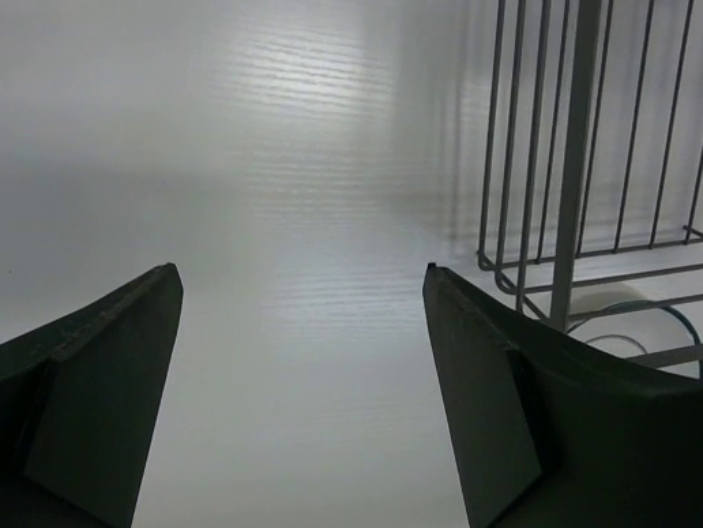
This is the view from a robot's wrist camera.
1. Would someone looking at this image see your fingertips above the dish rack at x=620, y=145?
no
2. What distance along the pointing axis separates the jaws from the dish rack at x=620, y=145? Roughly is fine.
17 centimeters
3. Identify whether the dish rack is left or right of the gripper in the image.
right
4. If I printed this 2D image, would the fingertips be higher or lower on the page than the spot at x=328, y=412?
higher
